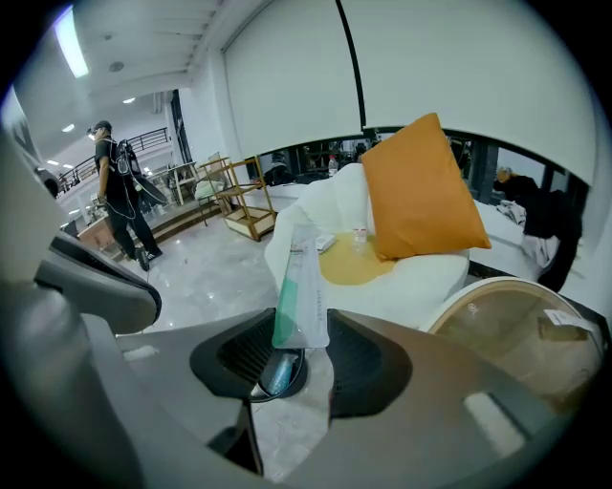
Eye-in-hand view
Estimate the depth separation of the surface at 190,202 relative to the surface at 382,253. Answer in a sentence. It's 202.9 centimeters deeper.
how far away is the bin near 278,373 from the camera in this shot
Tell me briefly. Maybe 38.3 centimeters.
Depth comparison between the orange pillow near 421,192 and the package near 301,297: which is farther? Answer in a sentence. It's the orange pillow.
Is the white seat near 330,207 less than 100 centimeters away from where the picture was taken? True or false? true
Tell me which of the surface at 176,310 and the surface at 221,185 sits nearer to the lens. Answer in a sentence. It's the surface at 176,310.
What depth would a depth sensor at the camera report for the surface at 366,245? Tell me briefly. Close to 60.6 centimeters.
